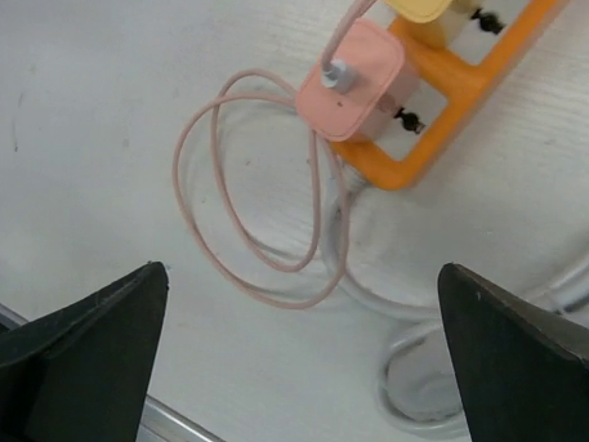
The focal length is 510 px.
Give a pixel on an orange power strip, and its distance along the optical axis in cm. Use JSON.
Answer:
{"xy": [490, 41], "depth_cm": 20.2}

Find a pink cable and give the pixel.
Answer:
(221,190)

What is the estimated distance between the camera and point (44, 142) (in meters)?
0.347

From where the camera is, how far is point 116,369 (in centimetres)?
11.3

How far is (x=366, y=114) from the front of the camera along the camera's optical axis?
0.182 m

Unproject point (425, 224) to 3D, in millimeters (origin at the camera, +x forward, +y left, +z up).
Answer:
(247, -64, -2)

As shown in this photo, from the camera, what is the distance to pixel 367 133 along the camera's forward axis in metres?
0.202

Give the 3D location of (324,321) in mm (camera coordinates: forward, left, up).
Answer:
(274, -16, -54)

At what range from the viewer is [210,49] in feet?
0.943

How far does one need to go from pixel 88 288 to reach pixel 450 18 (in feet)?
0.915

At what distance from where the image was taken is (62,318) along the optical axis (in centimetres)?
10.2

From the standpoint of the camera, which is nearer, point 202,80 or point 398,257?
point 398,257

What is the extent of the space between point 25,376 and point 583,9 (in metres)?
0.241

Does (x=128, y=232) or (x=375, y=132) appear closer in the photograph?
(x=375, y=132)

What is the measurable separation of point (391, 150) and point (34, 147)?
0.257 m

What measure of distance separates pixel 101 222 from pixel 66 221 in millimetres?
31

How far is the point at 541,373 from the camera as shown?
0.276 ft

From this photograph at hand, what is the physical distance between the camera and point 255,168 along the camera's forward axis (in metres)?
0.282

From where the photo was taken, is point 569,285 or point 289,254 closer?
point 569,285

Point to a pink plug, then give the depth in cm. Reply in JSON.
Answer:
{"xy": [351, 96], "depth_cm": 18.3}
